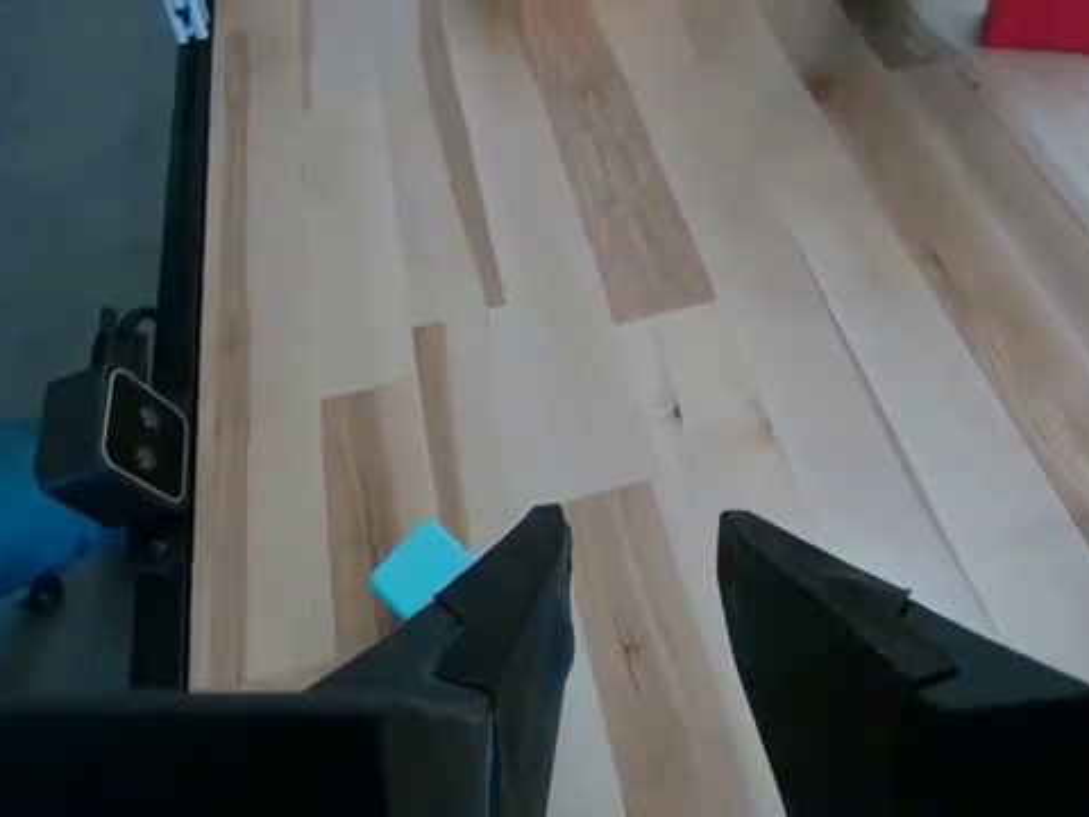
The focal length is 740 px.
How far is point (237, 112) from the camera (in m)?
0.43
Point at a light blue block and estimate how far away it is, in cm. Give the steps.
Pixel: (429, 557)
Edges: (387, 602), (453, 536)
Span in pixels = sqrt((453 - 387)^2 + (602 - 536)^2) = 93 px
Physical span ≈ 2.9 cm
Distance = focal length * physical span / span in pixels = 740 * 2.9 / 93 = 23.1 cm
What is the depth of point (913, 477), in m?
0.27
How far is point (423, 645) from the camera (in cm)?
6.5
